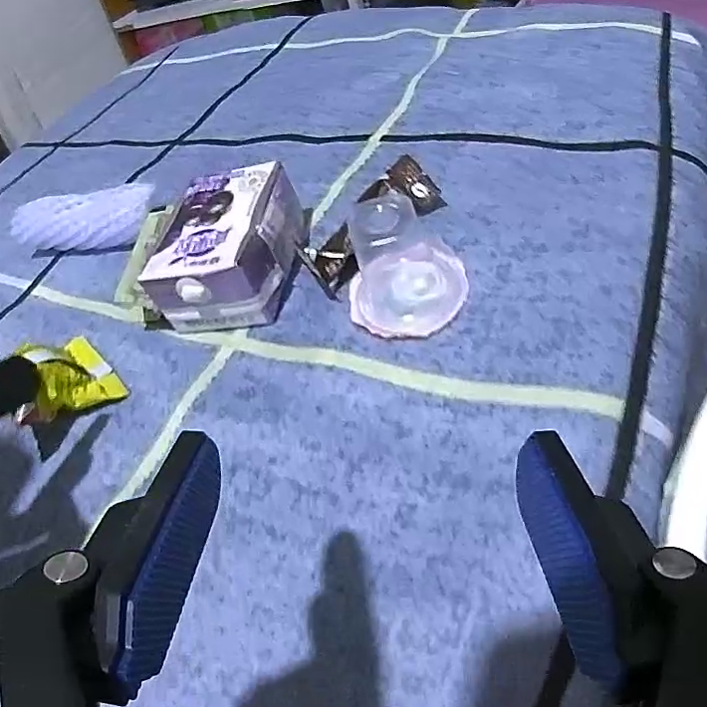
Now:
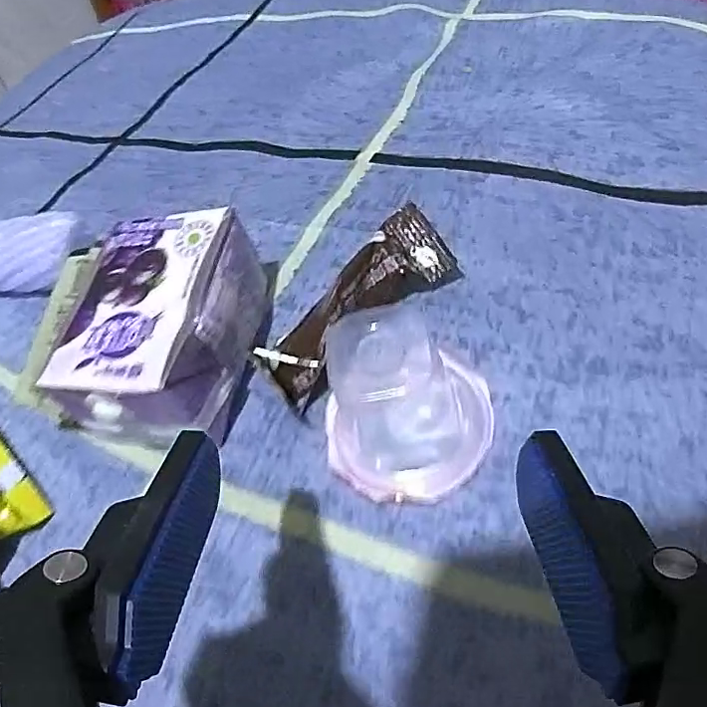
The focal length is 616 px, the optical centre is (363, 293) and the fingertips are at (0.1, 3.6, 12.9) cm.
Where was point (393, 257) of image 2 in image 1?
[396, 192]
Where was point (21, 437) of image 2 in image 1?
[111, 341]
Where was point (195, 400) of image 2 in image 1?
[257, 281]
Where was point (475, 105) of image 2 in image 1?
[460, 96]
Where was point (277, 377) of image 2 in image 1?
[315, 267]
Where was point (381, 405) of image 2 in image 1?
[388, 280]
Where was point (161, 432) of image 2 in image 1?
[229, 310]
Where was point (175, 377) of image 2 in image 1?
[244, 259]
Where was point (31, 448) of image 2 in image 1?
[120, 347]
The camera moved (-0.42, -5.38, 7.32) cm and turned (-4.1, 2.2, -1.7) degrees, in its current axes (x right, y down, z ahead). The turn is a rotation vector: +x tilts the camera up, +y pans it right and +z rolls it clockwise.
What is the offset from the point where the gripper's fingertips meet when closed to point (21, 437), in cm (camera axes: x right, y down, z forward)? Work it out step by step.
Match in image 1: (111, 341)
Lens distortion: too large to triangulate
Depth ≈ 19.7 cm
Right of the camera ≈ -12.6 cm
Down from the camera ≈ 5.3 cm
From the fingertips = (right, down, depth) − fingertips = (-12.6, 5.3, 19.7) − (0.1, 3.6, 12.9) = (-12.7, 1.7, 6.8) cm
Would the fingertips close on that exact spot? no
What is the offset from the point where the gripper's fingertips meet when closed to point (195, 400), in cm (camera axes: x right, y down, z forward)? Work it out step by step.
Match in image 1: (257, 281)
Lens distortion: small
Without the rotation = (257, 281) rotated by (4.1, -2.2, 1.7) degrees = (233, 233)
Shift in y = 233 − 400 = -167 px
Pixels from centre = 233 − 293 = -60 px
Depth = (focal length × move down − pixels from centre × move ahead) / shift = (616 × (-5.38) − (-60) × 7.32) / (-167) = (-3314.08 − (-439.2)) / (-167) = -2874.88 / (-167) = 17.2 cm
Right of the camera ≈ -4.9 cm
Down from the camera ≈ 3.1 cm
From the fingertips = (right, down, depth) − fingertips = (-4.9, 3.1, 17.2) − (0.1, 3.6, 12.9) = (-5.0, -0.5, 4.3) cm
Would the fingertips close on that exact spot? no
